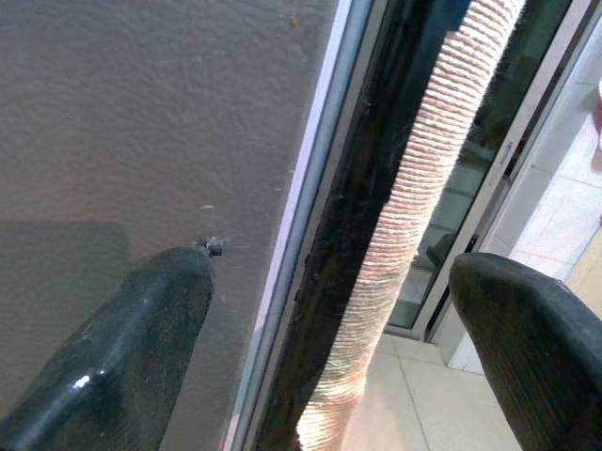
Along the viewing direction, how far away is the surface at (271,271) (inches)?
4.3 inches
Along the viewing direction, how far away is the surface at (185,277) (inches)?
3.3 inches
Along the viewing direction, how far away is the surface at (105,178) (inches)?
3.8 inches
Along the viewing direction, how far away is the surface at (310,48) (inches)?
3.3 inches
